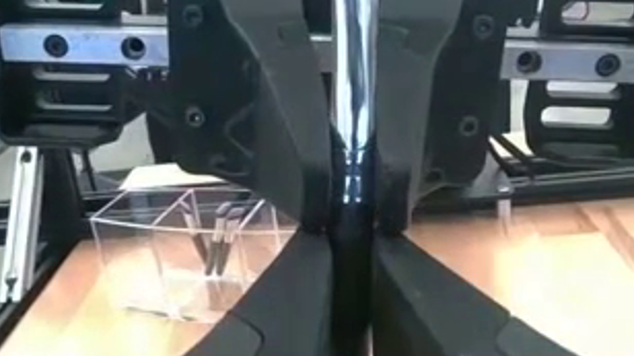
Distance from camera to point (632, 270) minus distance to point (116, 3): what is it? Give it in centimetres. Answer in JSON. -> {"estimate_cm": 33}
Compute the depth of point (213, 348) in camera coordinates. Give it in centimetres. Answer in JSON. -> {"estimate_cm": 7}
If you measured straight from point (567, 122) to point (116, 3) with a ruler, what would you get? Give it in centimetres. Answer in JSON. -> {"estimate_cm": 13}
Farther one, point (268, 126) or point (595, 192)? Answer in JSON. -> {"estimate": "point (595, 192)"}
How much distance separates the camera from point (567, 122)? Give it in centimetres. Answer in JSON. -> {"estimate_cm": 19}
how far point (213, 348) from point (632, 270)
Give it in centimetres. Answer in JSON. -> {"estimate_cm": 51}
Distance of point (455, 95) from the lens? Give it in centimetres. Answer in JSON. -> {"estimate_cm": 16}
Not the pixel distance, the real one: how far is point (268, 126) from point (455, 95)? Give it in centimetres. Answer in JSON. -> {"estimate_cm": 6}
